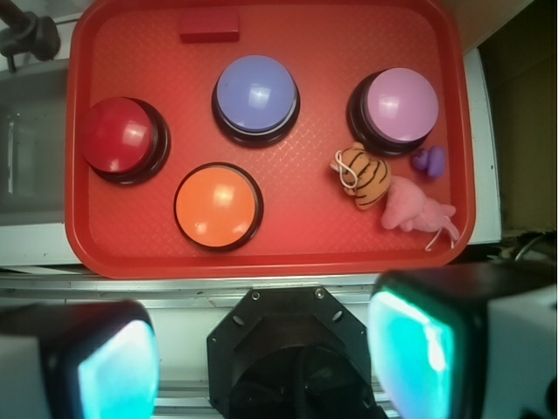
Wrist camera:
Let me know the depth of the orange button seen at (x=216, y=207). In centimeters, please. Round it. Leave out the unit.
25
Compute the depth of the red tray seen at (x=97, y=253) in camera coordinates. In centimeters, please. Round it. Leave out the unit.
28
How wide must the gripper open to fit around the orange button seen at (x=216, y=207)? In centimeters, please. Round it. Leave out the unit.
8
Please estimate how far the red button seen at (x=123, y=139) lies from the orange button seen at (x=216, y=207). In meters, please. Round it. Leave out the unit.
0.11
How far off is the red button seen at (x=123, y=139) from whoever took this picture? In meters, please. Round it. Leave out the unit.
0.26
